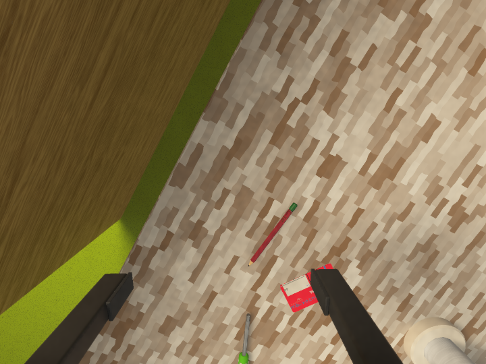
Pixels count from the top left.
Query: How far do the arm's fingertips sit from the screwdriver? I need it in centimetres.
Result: about 34.0 centimetres
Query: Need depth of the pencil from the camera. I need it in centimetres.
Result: about 37.0 centimetres
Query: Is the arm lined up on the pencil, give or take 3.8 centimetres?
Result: no
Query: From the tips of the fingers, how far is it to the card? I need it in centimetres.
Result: about 29.6 centimetres
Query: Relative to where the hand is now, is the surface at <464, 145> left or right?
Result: right
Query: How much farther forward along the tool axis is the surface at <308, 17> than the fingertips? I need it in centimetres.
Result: about 22.3 centimetres
